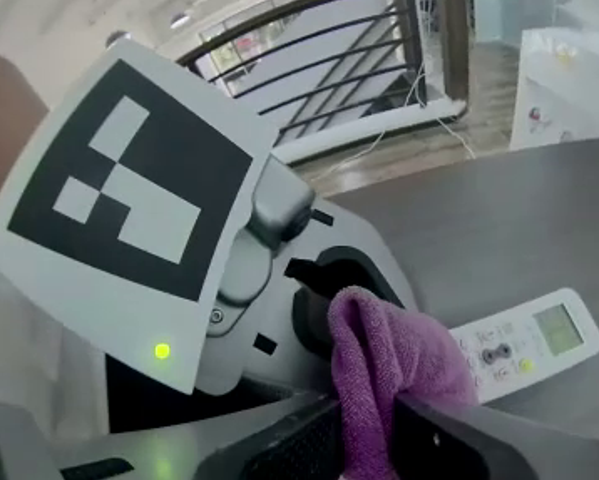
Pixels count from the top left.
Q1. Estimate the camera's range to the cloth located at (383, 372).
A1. 8.8 cm

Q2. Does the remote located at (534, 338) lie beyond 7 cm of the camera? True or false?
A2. True

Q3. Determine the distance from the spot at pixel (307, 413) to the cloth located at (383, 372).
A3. 3.5 cm

